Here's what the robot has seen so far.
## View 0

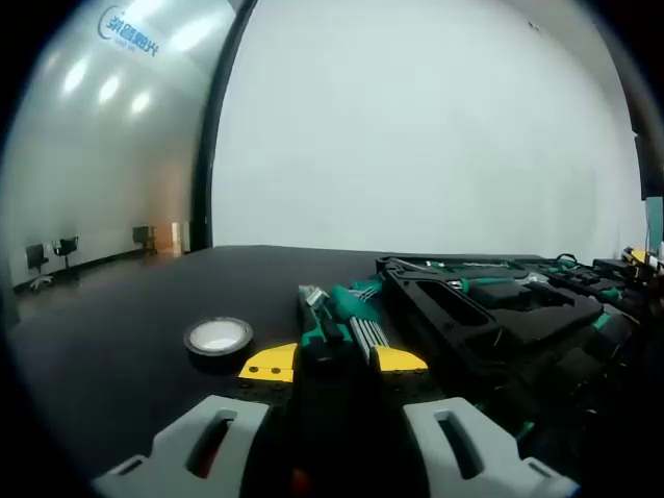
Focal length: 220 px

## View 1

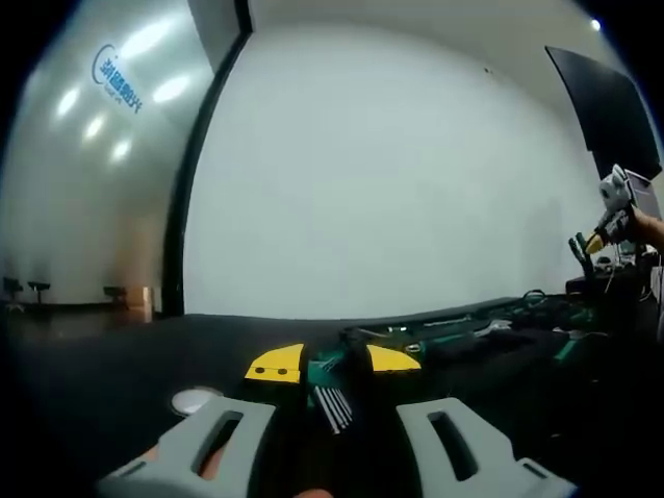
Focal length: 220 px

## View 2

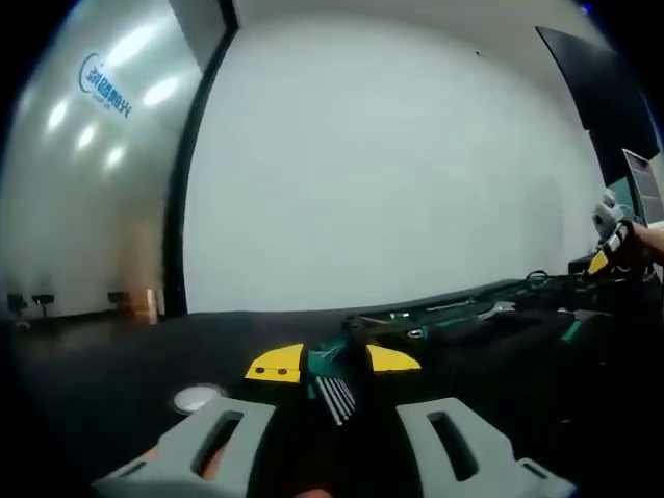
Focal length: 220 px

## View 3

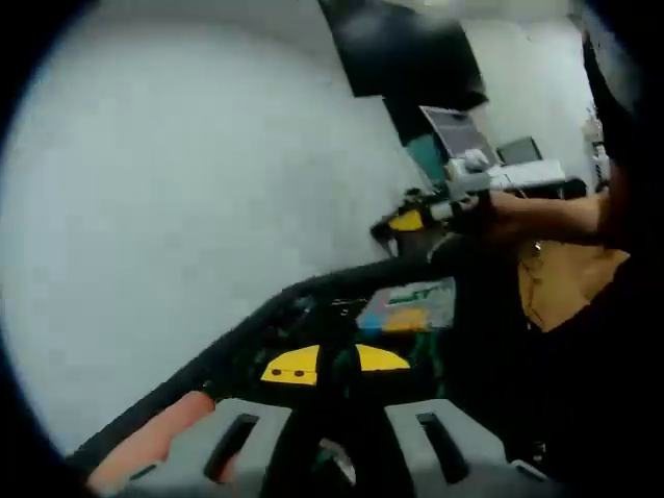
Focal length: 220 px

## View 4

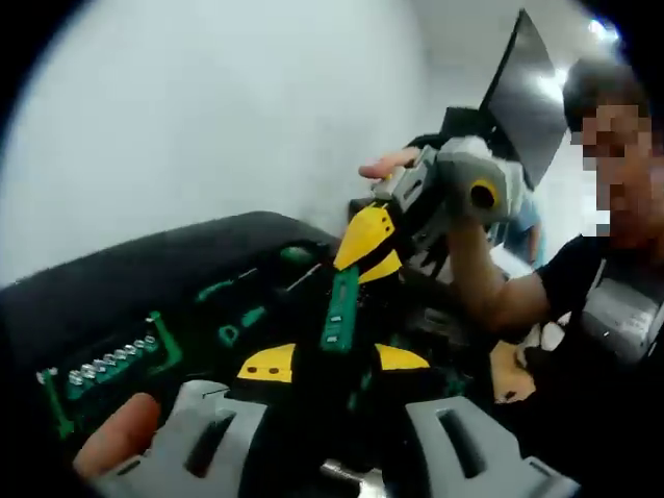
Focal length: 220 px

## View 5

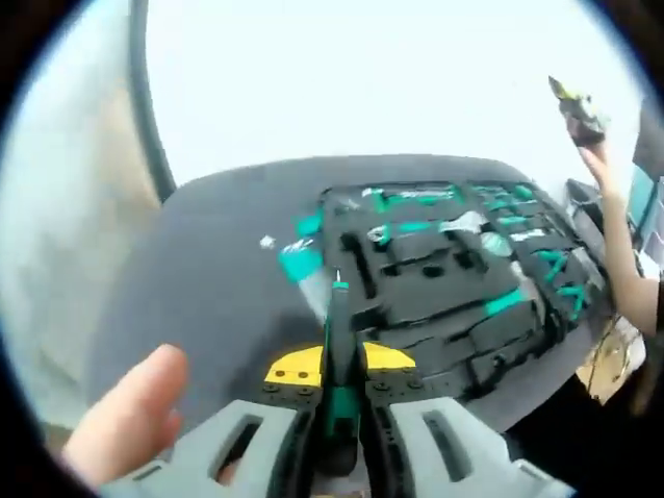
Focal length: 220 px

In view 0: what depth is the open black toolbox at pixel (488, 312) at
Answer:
approx. 129 millimeters
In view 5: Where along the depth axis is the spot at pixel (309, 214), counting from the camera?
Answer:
approx. 378 millimeters
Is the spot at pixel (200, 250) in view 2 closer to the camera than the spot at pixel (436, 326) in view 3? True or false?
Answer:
false
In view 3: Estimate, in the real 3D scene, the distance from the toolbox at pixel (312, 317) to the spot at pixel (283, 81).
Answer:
approx. 1362 millimeters
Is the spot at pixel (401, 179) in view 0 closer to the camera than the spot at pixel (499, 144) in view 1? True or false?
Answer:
true
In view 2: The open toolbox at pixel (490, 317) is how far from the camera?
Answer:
approx. 226 millimeters
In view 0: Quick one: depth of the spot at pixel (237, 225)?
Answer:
approx. 631 millimeters
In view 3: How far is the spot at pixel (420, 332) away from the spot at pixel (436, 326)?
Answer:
approx. 19 millimeters
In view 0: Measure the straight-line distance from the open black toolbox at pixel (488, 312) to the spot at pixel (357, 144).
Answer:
approx. 565 millimeters
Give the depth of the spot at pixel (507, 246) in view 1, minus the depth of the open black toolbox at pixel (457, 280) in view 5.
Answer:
496 millimeters
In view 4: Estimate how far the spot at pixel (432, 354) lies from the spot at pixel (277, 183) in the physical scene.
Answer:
approx. 629 millimeters
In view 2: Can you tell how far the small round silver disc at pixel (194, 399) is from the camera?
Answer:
approx. 120 millimeters
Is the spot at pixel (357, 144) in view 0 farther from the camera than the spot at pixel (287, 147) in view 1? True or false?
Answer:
false
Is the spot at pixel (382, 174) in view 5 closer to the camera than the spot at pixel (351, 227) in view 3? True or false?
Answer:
true
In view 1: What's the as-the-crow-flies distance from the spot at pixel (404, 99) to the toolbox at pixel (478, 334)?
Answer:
approx. 932 millimeters
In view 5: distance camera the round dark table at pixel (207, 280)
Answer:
approx. 280 millimeters
